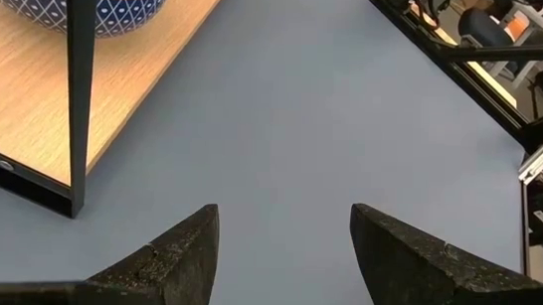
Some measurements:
depth separation point x=15, y=164 to point x=290, y=194 ... 149mm
measured distance point x=278, y=218 to point x=234, y=304 ... 85mm
estimated depth of point x=363, y=168 ... 388mm
more remote of point x=430, y=18 and point x=234, y=304 ... Point x=430, y=18
